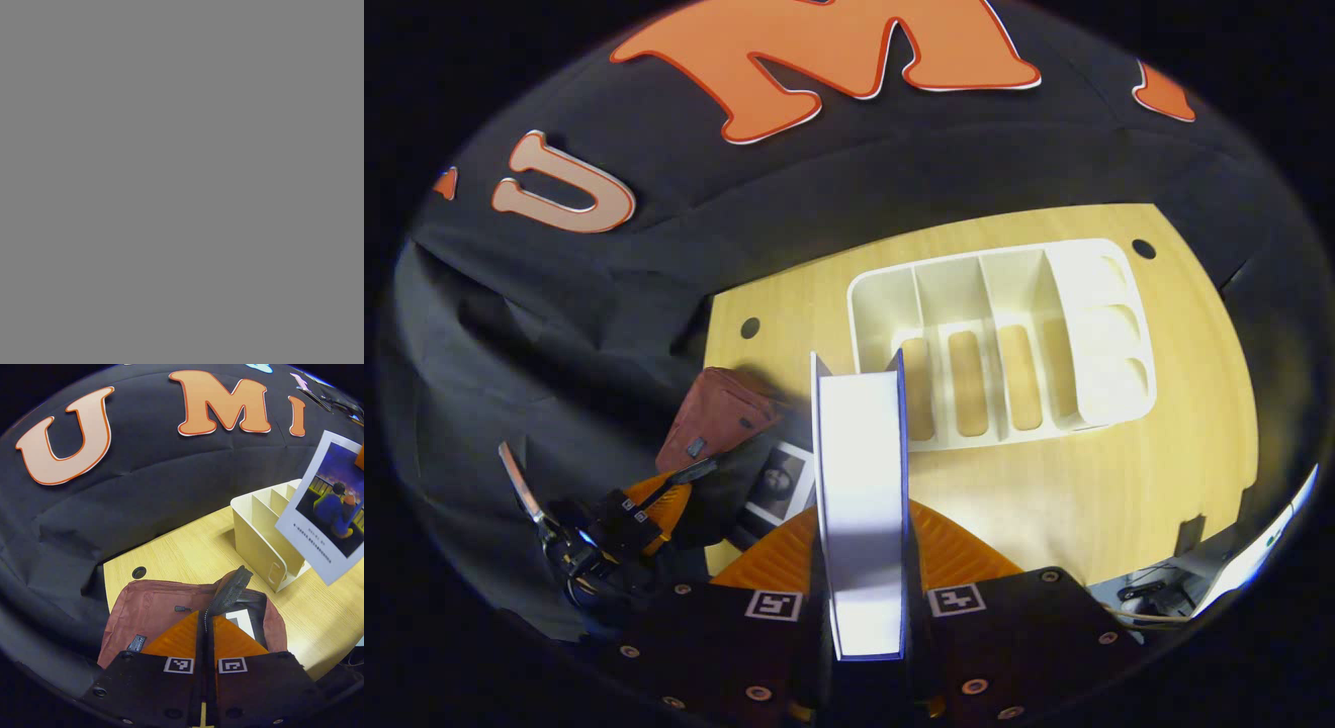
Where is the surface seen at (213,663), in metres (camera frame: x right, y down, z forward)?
(0.015, 0.072, 0.064)

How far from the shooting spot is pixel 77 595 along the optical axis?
45.5 centimetres

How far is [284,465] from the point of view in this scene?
570mm

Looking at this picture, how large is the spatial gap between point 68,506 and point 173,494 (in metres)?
0.346

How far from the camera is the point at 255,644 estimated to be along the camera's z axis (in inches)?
3.07

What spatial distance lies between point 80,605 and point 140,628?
306mm

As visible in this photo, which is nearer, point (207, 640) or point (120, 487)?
point (207, 640)

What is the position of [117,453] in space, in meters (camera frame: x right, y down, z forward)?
(-0.174, -0.269, 0.330)

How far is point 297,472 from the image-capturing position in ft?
2.103

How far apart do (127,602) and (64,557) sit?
35.7 centimetres

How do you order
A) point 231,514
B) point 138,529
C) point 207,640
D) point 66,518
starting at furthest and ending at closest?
1. point 231,514
2. point 138,529
3. point 66,518
4. point 207,640

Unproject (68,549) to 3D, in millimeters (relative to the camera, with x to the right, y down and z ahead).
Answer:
(-425, 13, 495)

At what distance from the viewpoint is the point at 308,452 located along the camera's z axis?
540 mm

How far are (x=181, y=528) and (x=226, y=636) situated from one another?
1.982 feet

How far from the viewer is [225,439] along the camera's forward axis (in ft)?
1.302

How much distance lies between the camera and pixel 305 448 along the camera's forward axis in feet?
1.672

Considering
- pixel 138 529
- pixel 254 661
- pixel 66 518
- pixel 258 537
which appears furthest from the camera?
pixel 138 529

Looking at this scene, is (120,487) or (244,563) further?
(244,563)

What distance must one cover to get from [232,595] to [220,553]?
1.287 ft

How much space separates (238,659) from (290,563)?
1.406 feet

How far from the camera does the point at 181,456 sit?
0.411 metres

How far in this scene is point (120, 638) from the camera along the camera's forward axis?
0.914 feet

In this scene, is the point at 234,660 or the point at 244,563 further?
the point at 244,563
